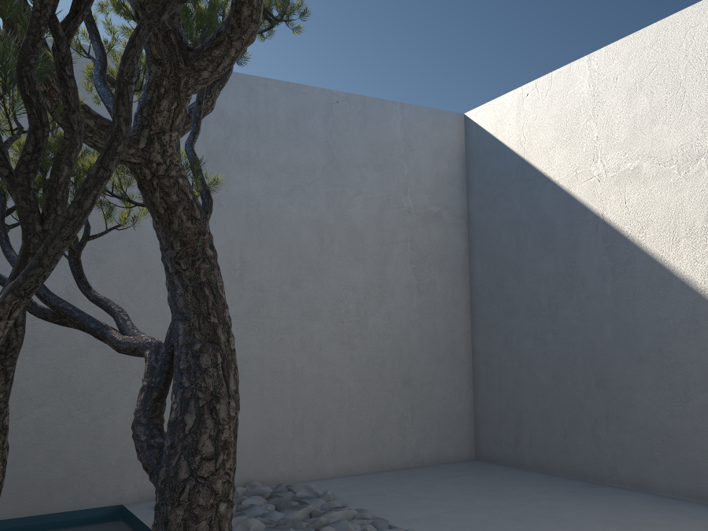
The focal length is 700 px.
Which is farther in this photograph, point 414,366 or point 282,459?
point 414,366

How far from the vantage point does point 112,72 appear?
6.88 ft

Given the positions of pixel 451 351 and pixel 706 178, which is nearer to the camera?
pixel 706 178

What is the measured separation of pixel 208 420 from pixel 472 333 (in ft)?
14.2

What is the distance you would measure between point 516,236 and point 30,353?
3.33 meters

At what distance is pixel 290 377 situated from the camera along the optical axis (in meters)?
4.67

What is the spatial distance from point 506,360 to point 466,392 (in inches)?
18.3

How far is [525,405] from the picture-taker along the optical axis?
4951mm

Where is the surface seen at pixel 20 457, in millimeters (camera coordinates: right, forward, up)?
(-1866, 3791, -1070)

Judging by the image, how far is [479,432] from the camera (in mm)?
5357

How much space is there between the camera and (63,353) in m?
3.98

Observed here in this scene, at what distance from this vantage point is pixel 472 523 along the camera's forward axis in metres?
3.42

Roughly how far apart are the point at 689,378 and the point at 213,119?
10.8 feet

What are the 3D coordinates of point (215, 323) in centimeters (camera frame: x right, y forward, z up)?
(-29, 145, -12)

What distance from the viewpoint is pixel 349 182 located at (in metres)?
5.09

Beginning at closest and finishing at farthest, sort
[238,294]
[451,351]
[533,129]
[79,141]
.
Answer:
1. [79,141]
2. [238,294]
3. [533,129]
4. [451,351]

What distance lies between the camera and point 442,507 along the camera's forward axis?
379 cm

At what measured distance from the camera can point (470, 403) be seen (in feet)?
17.8

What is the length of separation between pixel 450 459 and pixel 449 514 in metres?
1.66

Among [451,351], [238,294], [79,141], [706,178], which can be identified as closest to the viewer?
[79,141]

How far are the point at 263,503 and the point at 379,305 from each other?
1734 mm

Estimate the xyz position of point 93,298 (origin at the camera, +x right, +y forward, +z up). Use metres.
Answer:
(-0.69, 1.82, -0.09)

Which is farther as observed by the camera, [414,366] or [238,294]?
[414,366]
